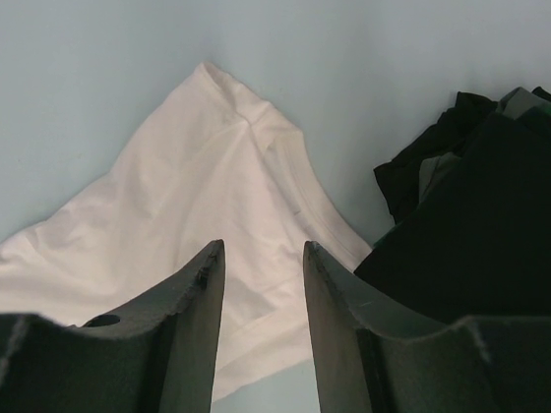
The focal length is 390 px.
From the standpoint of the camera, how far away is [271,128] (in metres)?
0.368

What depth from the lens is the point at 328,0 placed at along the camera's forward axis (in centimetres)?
37.2

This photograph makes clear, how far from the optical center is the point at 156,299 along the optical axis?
0.290 ft

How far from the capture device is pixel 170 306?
3.30 inches

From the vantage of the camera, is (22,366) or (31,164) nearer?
(22,366)

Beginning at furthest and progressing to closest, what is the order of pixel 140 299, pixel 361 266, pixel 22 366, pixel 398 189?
pixel 398 189
pixel 361 266
pixel 140 299
pixel 22 366

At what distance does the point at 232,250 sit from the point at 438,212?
0.603 feet

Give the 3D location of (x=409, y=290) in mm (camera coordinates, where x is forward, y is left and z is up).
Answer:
(266, -92, -58)

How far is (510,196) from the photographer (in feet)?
0.774

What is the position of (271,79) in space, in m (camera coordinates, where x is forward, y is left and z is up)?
(0.372, 0.005, 0.123)

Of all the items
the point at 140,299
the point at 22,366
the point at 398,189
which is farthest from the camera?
the point at 398,189

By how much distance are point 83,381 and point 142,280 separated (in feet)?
1.108

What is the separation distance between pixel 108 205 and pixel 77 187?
48mm

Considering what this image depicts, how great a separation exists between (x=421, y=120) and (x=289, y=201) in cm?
14.7

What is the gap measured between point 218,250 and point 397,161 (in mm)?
267

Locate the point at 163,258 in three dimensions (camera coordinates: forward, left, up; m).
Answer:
(0.357, 0.105, -0.048)

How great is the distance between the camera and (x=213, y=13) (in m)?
0.374

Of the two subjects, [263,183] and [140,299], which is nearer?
[140,299]

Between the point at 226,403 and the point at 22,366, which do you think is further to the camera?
the point at 226,403

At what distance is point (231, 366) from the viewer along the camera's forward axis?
358 millimetres

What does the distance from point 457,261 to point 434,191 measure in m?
0.049

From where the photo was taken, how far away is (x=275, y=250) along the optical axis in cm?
36.0

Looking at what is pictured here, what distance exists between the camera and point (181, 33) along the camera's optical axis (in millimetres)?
374
